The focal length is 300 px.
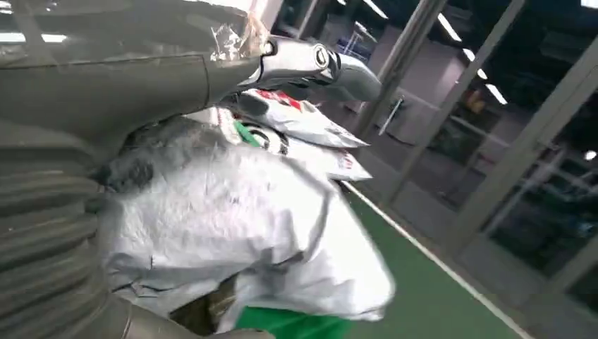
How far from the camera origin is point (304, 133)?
2.058 ft
